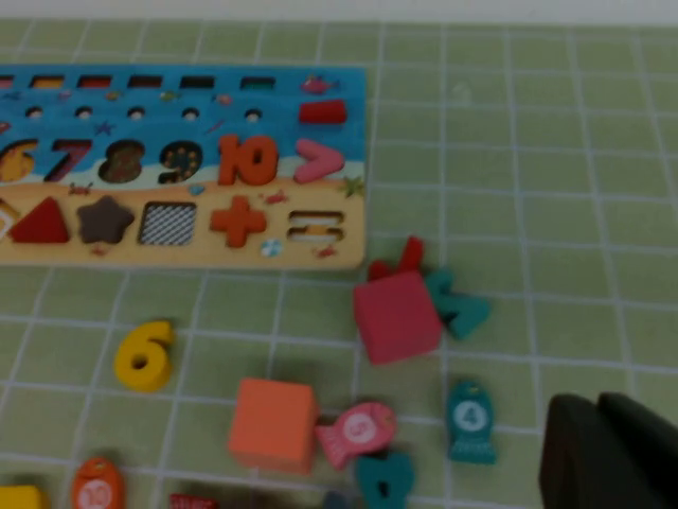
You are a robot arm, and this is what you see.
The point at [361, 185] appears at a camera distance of 0.424 m.
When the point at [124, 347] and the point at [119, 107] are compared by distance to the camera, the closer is the point at [124, 347].
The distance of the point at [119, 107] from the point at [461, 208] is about 0.259 m.
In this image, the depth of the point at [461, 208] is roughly 0.416 m.
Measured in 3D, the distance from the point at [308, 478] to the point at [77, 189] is 0.246 m.
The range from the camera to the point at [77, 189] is 0.429 m.
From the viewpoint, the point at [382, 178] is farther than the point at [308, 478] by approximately 0.109 m.
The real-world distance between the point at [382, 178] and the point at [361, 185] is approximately 0.018 m.
